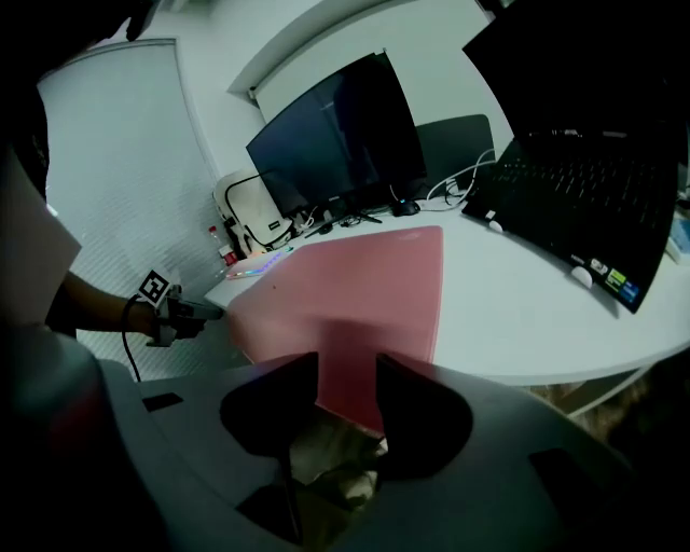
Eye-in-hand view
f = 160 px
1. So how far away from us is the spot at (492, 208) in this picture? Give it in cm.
23.2 cm
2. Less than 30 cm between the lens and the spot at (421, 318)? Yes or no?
yes
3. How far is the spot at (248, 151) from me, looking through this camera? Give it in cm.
53.2 cm
